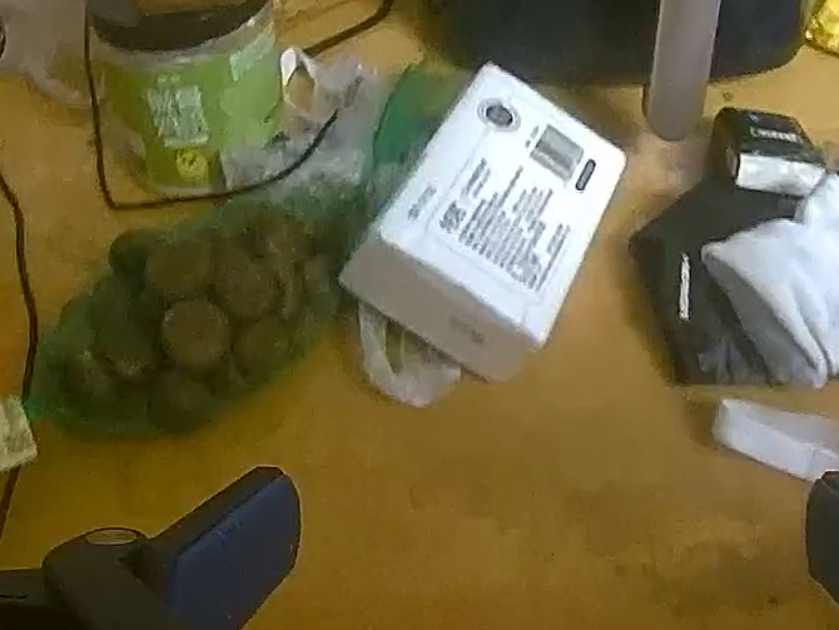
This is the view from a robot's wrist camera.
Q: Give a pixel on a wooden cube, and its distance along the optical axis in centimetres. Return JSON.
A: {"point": null, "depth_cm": null}
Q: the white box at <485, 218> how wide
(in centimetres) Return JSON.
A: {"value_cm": 8.3}
